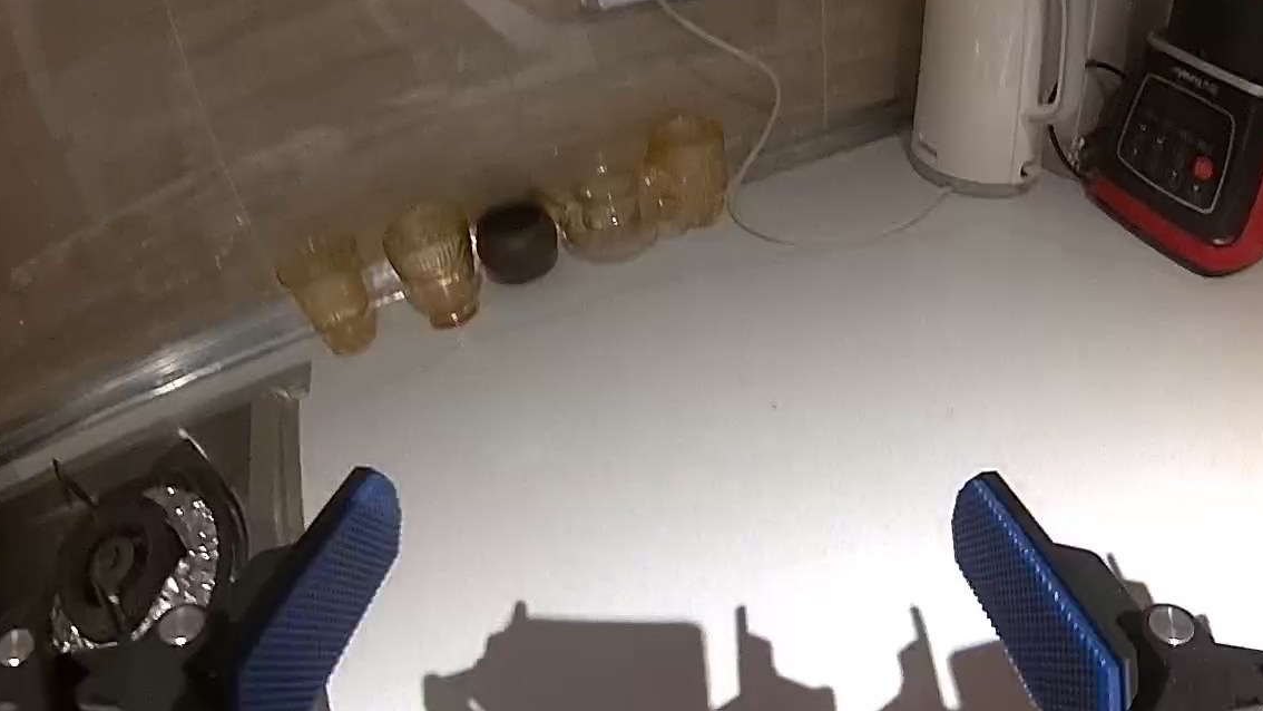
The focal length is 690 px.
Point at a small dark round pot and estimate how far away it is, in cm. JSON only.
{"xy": [516, 240], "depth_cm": 57.7}
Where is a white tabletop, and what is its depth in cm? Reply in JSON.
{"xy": [799, 375], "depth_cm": 48.7}
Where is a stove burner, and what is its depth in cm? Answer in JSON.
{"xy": [130, 562], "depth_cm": 33.8}
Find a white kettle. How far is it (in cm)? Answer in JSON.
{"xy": [989, 61], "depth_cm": 57.0}
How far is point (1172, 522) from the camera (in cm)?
33.6
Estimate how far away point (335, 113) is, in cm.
50.5
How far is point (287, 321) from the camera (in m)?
0.571
